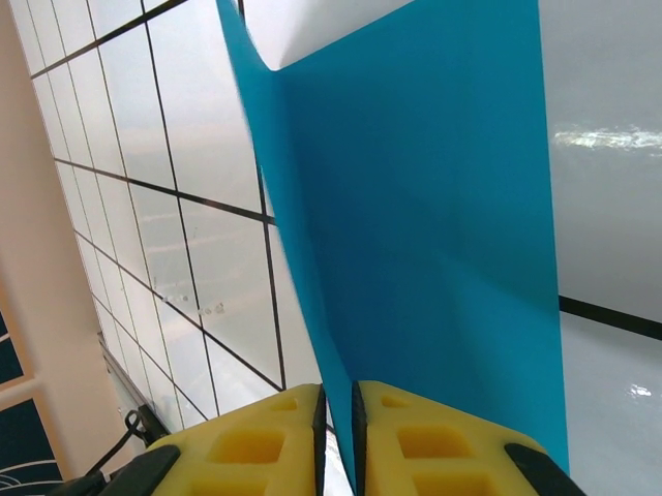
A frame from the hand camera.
> what's the real distance the sheet seen at column 413, row 207 to the spot at column 489, row 148
2.9 centimetres
> Order the spot at column 99, row 343 and the sheet seen at column 413, row 207 by distance to the camera: which is closest?
the sheet seen at column 413, row 207
> How far from the camera would you say the spot at column 41, row 125 is?
55.2 centimetres
> How far is the spot at column 361, row 23 from where the picture was taken?
12.0 centimetres
